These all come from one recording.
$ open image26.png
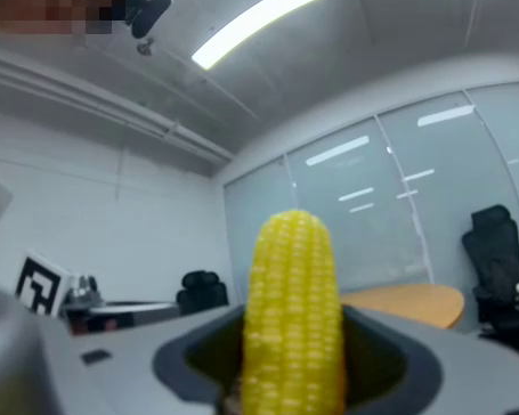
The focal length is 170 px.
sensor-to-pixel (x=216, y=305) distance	1.8 metres.
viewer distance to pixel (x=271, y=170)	2.1 metres.
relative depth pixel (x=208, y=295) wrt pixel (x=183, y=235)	-0.3 metres.
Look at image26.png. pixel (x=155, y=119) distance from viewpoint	1.7 metres.
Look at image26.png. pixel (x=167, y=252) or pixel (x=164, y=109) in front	Pixel (x=167, y=252).
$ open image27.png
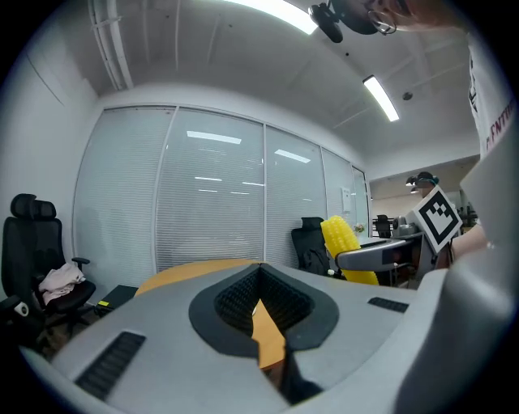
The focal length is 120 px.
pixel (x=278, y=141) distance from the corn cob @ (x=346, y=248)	1.6 metres.
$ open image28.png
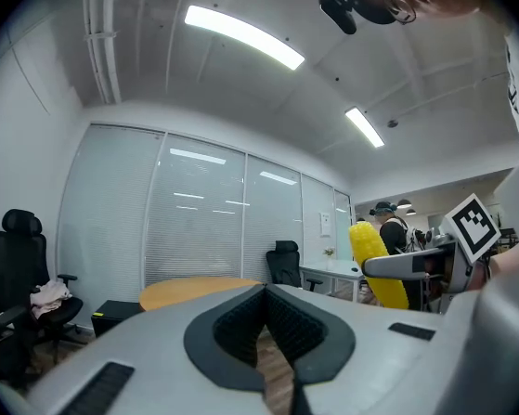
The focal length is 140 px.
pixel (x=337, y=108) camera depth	2.3 metres.
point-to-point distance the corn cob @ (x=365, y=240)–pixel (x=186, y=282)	1.4 metres.
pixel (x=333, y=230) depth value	2.7 metres.
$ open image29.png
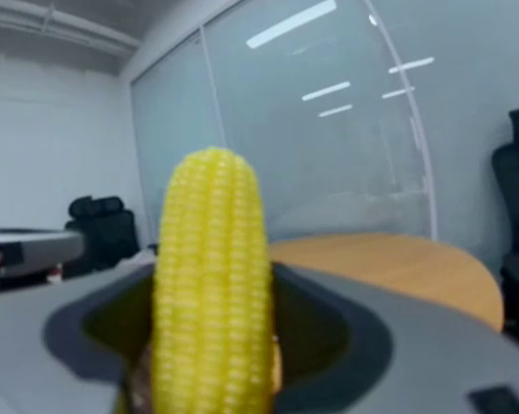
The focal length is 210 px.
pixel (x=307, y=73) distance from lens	1.0 metres.
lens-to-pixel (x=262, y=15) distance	1.0 metres.
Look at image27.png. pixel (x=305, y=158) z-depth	1.7 metres.
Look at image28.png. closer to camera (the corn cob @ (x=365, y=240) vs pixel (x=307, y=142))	The corn cob @ (x=365, y=240).
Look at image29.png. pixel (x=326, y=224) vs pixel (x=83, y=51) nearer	Pixel (x=326, y=224).
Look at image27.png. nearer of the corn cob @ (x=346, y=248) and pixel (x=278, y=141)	The corn cob @ (x=346, y=248).
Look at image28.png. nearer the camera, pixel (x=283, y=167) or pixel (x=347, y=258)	Pixel (x=283, y=167).
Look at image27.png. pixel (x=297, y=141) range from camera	1.6 metres.
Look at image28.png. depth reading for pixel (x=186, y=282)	1.1 metres.
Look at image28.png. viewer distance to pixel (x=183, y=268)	1.3 metres.
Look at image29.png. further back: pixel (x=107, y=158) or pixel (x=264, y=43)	Pixel (x=107, y=158).
